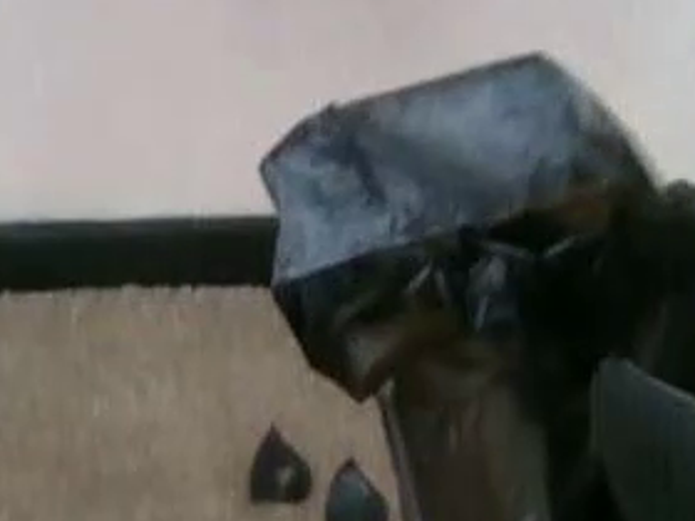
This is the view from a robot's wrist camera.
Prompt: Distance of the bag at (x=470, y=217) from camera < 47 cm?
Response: yes

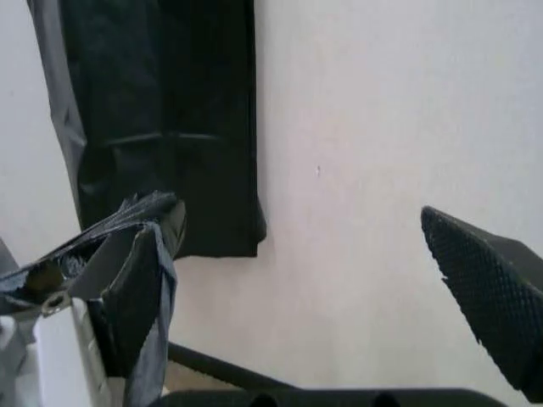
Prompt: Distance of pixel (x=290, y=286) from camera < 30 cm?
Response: no

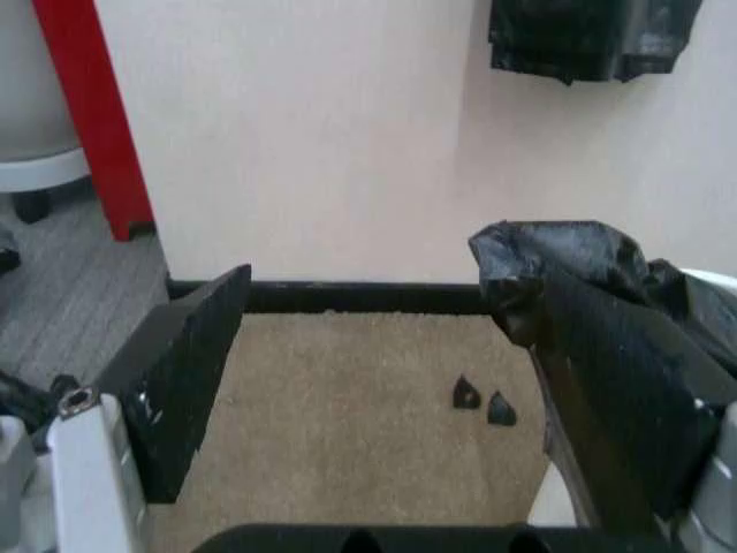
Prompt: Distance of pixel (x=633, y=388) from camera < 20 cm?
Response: yes

